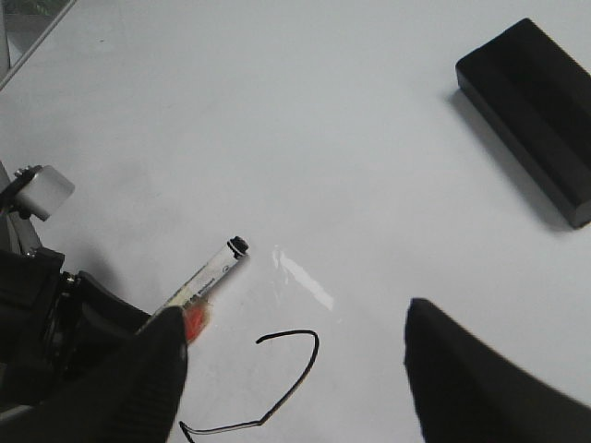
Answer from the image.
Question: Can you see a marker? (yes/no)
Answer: yes

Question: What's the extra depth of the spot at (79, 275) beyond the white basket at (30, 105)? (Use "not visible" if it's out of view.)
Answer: not visible

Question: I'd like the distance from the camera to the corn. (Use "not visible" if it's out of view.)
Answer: not visible

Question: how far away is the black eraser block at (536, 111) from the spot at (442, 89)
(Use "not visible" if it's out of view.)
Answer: ~3.1 inches

